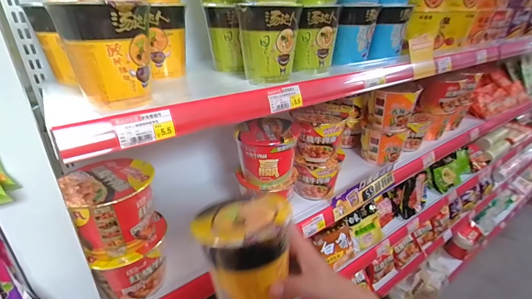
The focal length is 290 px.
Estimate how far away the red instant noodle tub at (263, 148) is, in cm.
60.2
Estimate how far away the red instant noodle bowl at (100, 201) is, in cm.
44.6
